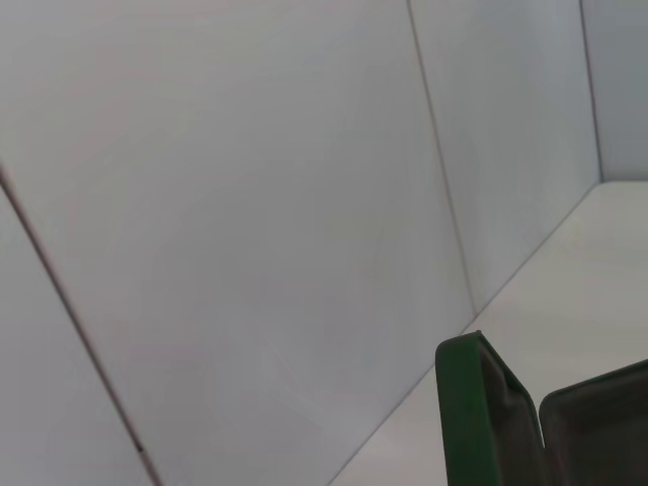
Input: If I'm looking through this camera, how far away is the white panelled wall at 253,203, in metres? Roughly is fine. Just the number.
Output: 0.45
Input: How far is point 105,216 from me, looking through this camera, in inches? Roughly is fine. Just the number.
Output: 14
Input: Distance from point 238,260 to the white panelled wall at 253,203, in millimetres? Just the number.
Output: 43
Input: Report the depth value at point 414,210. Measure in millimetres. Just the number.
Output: 594
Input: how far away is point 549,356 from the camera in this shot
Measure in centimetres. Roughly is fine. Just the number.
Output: 60
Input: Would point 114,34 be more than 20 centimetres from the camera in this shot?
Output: Yes.
